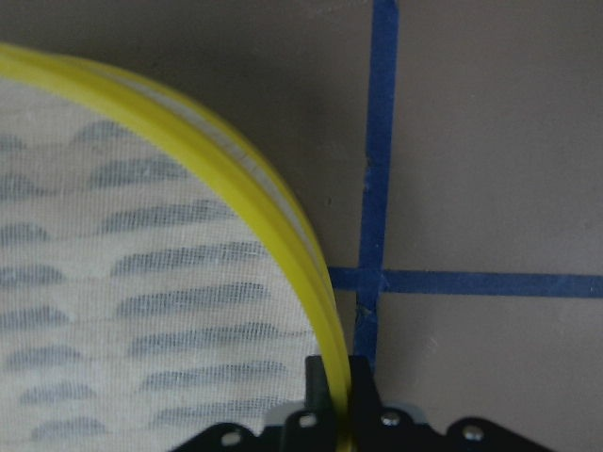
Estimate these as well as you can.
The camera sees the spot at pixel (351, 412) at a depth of 12.6 cm.
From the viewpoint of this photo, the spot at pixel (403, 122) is 16.8 cm away.
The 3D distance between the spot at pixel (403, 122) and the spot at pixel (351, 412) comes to 10.5 cm.
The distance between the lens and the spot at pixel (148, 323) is 17.0 cm.
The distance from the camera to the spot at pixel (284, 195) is 14.8 cm.
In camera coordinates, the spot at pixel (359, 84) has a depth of 16.5 cm.
